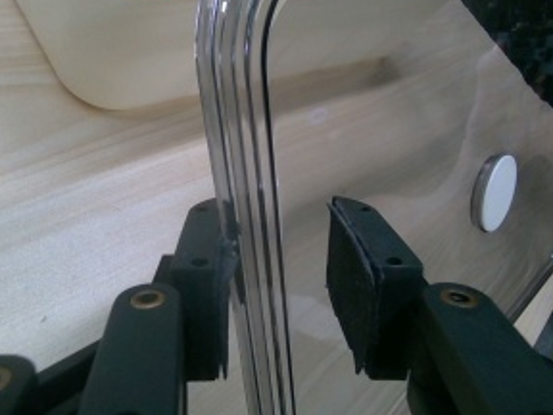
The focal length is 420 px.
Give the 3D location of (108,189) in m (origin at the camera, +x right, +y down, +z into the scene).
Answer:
(-0.074, -0.008, 0.178)

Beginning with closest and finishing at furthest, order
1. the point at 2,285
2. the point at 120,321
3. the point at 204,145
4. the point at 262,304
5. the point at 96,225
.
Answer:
the point at 120,321
the point at 262,304
the point at 2,285
the point at 96,225
the point at 204,145

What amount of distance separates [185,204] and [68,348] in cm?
8.0

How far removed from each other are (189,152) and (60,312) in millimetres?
98

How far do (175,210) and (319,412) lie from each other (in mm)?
108

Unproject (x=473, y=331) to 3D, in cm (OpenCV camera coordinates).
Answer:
(2.9, 1.9, 6.5)

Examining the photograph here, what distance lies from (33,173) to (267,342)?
0.425 ft

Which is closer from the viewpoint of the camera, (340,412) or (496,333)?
(496,333)

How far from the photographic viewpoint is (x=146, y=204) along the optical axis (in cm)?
18.5

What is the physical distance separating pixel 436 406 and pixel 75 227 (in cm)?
14.6

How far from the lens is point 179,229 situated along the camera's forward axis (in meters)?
0.189

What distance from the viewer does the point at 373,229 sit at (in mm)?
88

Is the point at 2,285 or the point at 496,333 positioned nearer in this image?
the point at 496,333

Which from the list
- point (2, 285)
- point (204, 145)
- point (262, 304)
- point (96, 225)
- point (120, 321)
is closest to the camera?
point (120, 321)

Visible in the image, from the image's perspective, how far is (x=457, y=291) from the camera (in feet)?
0.247

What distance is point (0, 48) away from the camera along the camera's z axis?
0.178 metres

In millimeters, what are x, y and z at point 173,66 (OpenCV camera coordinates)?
(-47, -64, 184)

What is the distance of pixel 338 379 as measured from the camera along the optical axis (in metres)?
0.186

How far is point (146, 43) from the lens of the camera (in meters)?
0.159

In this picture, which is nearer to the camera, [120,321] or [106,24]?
[120,321]

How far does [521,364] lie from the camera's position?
0.192 feet

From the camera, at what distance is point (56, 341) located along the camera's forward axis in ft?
0.472

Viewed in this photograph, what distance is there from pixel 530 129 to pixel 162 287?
32.1 cm
